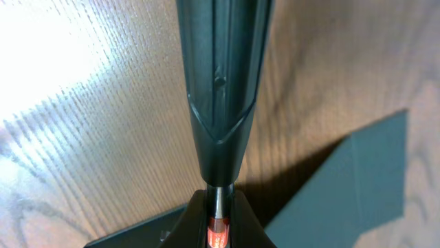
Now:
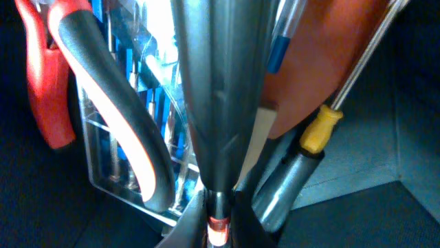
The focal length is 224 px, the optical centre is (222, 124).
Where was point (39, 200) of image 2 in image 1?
out of view
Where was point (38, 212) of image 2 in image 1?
out of view
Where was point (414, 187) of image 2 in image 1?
out of view
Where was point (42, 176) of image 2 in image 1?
out of view
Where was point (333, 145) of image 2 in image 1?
out of view
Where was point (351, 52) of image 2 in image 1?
out of view
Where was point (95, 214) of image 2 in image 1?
out of view
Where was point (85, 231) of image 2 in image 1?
out of view
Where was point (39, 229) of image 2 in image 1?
out of view
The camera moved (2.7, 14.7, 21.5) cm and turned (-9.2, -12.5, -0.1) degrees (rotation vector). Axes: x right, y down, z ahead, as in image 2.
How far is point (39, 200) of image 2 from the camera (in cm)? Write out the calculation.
In image 1: out of view, so can't triangulate
Estimated depth ≈ 10.5 cm
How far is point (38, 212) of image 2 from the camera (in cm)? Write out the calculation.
In image 1: out of view, so can't triangulate
Estimated depth ≈ 10.2 cm
